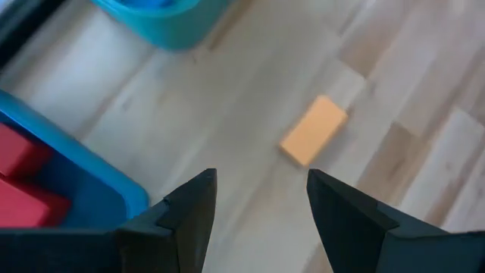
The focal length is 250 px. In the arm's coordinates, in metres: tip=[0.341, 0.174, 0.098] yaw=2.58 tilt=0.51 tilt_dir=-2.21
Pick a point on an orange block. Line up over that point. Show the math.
Orange block: at (323, 118)
Going straight down, the gripper lands at: (251, 180)
Gap right in the image ≈ 0.063 m
Gap up in the image ≈ 0.052 m
Image right, in the arm's axes = (cos(yaw), sin(yaw)) = (cos(2.58), sin(2.58)) = (-0.846, 0.533)
Image up, in the arm's axes = (-sin(yaw), cos(yaw)) = (-0.533, -0.846)
Move = gap right × image right + gap up × image up = 0.063 × (-0.846, 0.533) + 0.052 × (-0.533, -0.846) = (-0.081, -0.010) m
Goal = tip + move = (0.341, 0.174) + (-0.081, -0.010) = (0.260, 0.164) m
Distance to move = √((-0.081)² + (-0.010)²) = 0.082 m
Already lined up (within 0.02 m)? 0.082 ≥ 0.02, so no
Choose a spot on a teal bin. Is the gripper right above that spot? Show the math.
Teal bin: at (174, 23)
Going straight down, the gripper lands at: (251, 180)
Gap right in the image ≈ -0.055 m
Gap up in the image ≈ 0.104 m
Image right, in the arm's axes = (cos(yaw), sin(yaw)) = (cos(2.58), sin(2.58)) = (-0.846, 0.533)
Image up, in the arm's axes = (-sin(yaw), cos(yaw)) = (-0.533, -0.846)
Move = gap right × image right + gap up × image up = -0.055 × (-0.846, 0.533) + 0.104 × (-0.533, -0.846) = (-0.009, -0.117) m
Goal = tip + move = (0.341, 0.174) + (-0.009, -0.117) = (0.332, 0.057) m
Distance to move = √((-0.009)² + (-0.117)²) = 0.117 m
Lined up (within 0.02 m)? 0.117 ≥ 0.02, so no
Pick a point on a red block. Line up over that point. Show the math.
Red block: at (26, 154)
Going straight down, the gripper lands at: (251, 180)
Gap right in the image ≈ -0.170 m
Gap up in the image ≈ 0.021 m
Image right, in the arm's axes = (cos(yaw), sin(yaw)) = (cos(2.58), sin(2.58)) = (-0.846, 0.533)
Image up, in the arm's axes = (-sin(yaw), cos(yaw)) = (-0.533, -0.846)
Move = gap right × image right + gap up × image up = -0.170 × (-0.846, 0.533) + 0.021 × (-0.533, -0.846) = (0.133, -0.108) m
Goal = tip + move = (0.341, 0.174) + (0.133, -0.108) = (0.474, 0.066) m
Distance to move = √(0.133² + (-0.108)²) = 0.171 m
Already lined up (within 0.02 m)? 0.171 ≥ 0.02, so no
